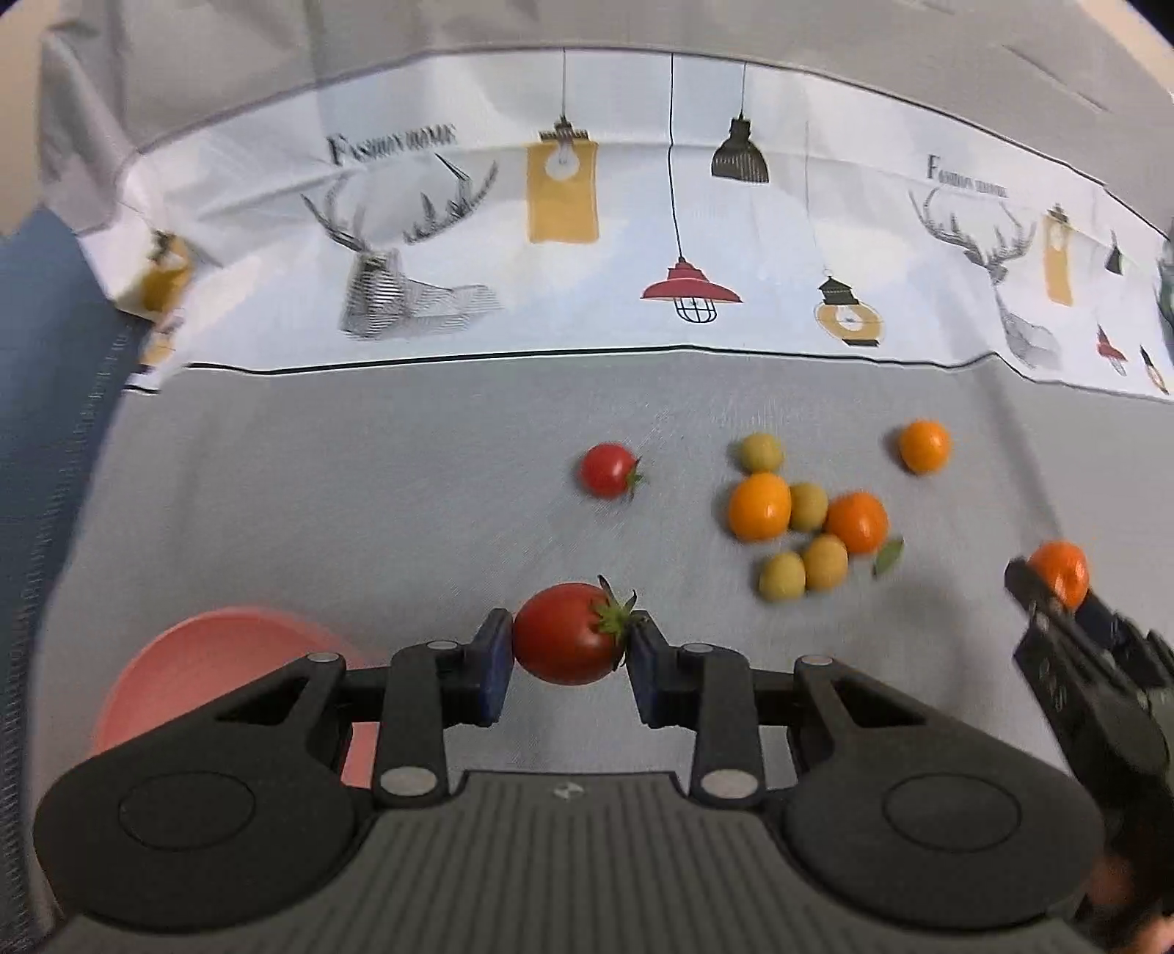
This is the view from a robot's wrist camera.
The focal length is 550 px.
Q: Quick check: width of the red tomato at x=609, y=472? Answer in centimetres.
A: 3.4 centimetres
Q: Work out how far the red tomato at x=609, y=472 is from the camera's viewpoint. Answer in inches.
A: 12.1 inches
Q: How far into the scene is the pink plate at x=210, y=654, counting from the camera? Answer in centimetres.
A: 23.8 centimetres
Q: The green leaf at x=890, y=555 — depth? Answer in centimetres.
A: 29.8 centimetres
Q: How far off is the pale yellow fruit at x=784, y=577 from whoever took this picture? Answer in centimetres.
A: 27.3 centimetres
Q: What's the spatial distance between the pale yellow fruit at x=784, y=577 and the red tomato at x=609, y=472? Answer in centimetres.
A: 11.3 centimetres
